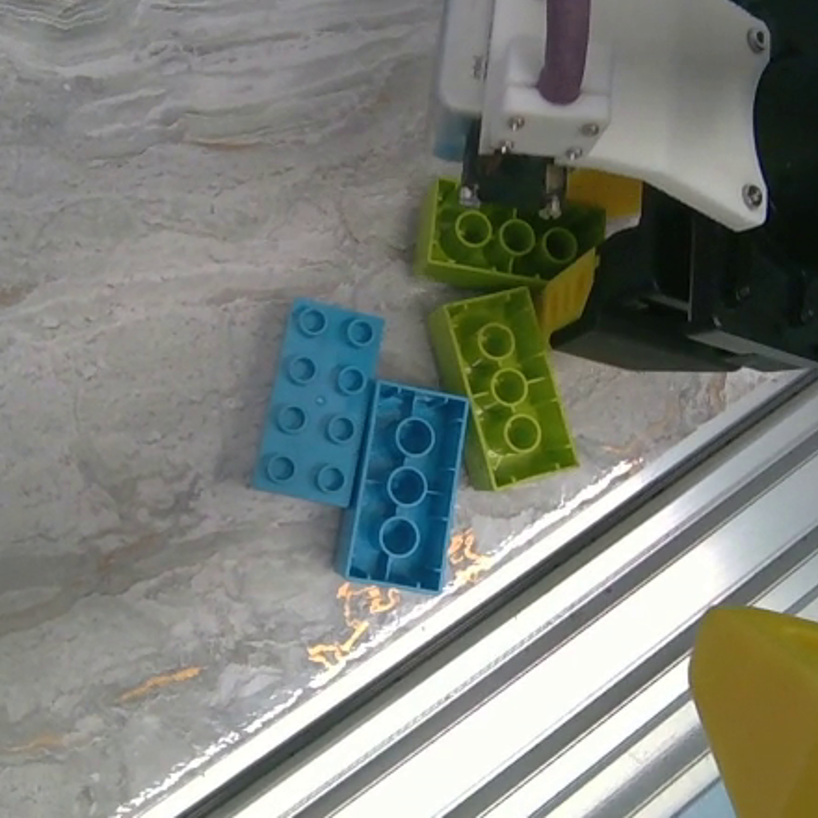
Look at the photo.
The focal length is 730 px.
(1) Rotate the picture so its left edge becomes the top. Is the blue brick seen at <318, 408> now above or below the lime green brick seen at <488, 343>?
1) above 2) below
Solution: 1
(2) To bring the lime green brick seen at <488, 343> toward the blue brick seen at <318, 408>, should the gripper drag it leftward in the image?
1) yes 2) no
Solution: 1
